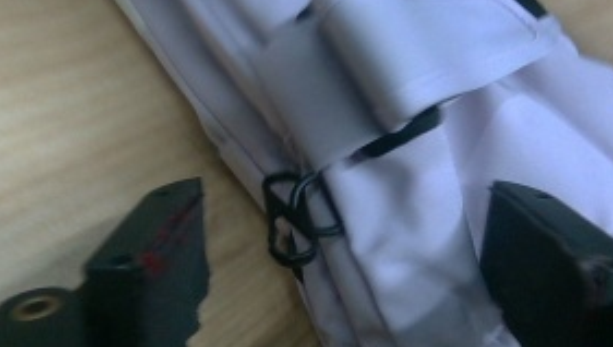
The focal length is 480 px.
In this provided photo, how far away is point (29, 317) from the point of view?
61 mm

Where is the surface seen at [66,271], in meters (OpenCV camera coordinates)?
(-0.054, 0.022, 0.105)

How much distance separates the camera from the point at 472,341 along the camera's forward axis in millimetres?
93

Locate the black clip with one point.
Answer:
(297, 221)

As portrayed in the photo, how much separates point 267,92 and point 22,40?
0.074m

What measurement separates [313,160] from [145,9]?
0.082 m

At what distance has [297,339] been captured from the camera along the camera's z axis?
118 mm

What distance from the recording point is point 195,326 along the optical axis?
0.287ft

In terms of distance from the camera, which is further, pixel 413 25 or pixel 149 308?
pixel 413 25

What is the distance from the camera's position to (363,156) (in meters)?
0.094

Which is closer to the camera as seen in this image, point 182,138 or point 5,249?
point 5,249

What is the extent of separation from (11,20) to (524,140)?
0.141m

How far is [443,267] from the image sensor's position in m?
0.095

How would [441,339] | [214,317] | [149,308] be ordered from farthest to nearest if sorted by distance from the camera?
[214,317], [441,339], [149,308]

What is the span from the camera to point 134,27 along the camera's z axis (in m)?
0.148

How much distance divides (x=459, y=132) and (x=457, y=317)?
5.1 cm

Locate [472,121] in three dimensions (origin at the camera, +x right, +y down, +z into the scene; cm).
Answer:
(4.3, -1.3, 12.3)

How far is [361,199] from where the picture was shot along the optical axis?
0.308ft
